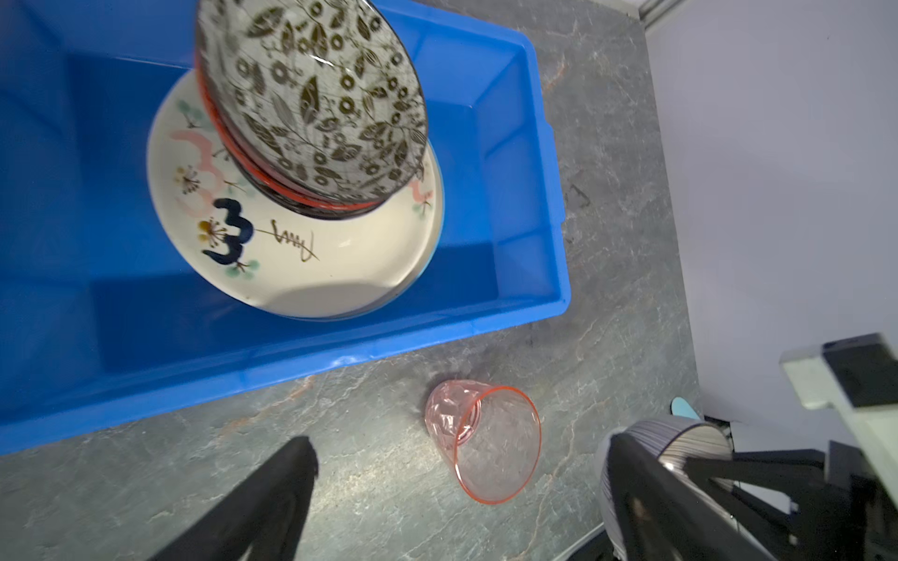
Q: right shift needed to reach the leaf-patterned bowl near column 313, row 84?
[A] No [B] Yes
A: A
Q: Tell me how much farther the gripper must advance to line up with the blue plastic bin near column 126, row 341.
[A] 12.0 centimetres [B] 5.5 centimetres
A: A
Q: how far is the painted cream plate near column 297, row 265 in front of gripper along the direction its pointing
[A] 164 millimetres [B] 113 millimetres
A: A
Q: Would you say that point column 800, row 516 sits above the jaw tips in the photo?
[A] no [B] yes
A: A
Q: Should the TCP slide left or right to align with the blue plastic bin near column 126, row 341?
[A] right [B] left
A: B
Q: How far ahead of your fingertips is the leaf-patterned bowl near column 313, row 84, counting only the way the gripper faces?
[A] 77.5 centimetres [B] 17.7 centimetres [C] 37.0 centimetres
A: B
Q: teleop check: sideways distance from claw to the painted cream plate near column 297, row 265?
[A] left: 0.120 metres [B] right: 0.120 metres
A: A
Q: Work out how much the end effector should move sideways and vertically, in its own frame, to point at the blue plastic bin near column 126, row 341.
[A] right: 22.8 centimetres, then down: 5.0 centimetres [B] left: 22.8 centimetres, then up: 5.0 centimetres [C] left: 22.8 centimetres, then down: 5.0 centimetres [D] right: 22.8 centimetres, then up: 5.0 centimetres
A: C
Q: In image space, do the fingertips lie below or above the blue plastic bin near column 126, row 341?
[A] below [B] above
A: A
